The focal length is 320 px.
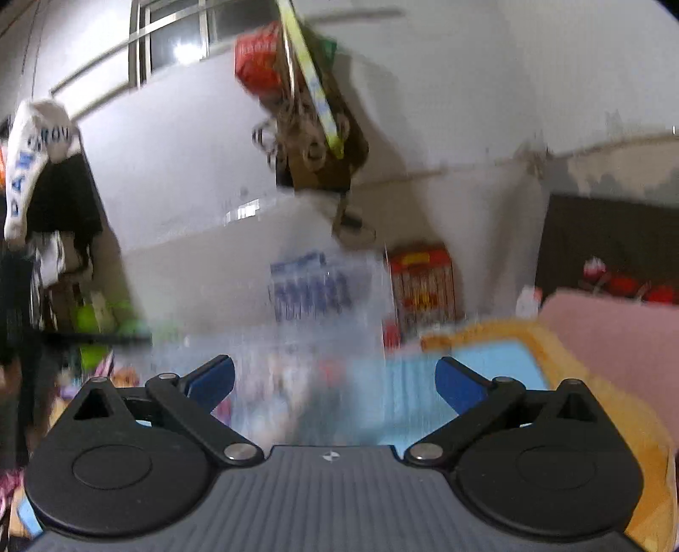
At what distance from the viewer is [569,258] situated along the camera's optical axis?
869mm

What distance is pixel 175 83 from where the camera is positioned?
95.0cm

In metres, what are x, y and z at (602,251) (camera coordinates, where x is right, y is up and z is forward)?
(0.808, 0.098, 0.701)

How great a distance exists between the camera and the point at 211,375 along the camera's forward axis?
104 mm

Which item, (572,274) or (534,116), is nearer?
(572,274)

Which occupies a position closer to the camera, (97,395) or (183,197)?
(97,395)

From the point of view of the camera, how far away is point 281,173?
0.864 metres

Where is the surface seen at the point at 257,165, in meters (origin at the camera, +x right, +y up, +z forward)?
(-0.276, 0.417, 1.042)

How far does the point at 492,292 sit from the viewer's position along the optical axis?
1.138m

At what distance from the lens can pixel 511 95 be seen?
3.068ft

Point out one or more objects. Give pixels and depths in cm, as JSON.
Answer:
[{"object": "basket", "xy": [297, 348], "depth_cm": 21.7}]

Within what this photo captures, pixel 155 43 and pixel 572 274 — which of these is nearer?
pixel 572 274

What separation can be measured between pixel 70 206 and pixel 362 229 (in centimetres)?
116.7

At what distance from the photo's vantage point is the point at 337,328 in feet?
0.706

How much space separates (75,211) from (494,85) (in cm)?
172.2

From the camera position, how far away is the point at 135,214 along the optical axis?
1.086m

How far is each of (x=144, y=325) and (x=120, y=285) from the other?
0.690ft

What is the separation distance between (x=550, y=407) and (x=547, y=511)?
0.041 meters
